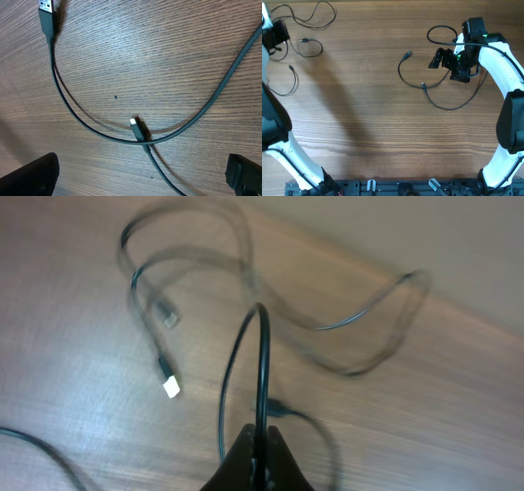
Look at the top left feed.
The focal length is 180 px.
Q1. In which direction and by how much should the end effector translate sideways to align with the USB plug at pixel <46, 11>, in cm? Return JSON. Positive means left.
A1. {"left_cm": 9.5}

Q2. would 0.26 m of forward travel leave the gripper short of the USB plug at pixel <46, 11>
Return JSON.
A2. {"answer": false}

